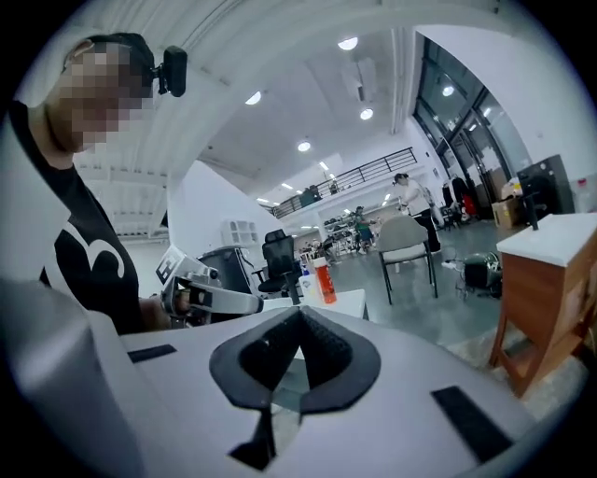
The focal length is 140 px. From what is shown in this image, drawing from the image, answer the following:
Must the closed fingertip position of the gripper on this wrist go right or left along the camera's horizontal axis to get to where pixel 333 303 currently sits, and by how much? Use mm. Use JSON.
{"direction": "right", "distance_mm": 166}

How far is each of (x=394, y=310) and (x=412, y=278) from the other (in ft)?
2.603

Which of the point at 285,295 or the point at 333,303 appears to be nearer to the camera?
the point at 333,303

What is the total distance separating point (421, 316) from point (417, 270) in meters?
1.240

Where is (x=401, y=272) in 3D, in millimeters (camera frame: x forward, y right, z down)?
(1986, 1655, 568)

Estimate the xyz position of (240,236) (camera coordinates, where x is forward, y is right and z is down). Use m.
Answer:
(3.394, -1.530, -0.023)

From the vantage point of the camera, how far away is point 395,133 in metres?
4.837

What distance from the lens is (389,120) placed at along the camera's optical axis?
4.479 metres

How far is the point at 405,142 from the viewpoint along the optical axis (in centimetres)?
473.4

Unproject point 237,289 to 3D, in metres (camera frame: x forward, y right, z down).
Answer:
(1.694, -0.831, 0.687)

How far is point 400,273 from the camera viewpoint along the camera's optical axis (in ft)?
6.491

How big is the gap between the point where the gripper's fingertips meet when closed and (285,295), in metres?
1.612

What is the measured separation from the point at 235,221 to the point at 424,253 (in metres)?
3.745

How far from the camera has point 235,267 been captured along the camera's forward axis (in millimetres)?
1772

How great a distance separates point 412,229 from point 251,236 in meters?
3.610

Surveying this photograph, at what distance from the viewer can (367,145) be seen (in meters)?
5.576

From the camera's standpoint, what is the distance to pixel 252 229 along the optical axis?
396.2cm

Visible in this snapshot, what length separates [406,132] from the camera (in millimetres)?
4284

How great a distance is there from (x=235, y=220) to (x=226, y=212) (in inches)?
13.53

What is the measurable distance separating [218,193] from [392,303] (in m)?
4.241

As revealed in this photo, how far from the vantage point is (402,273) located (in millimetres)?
1929
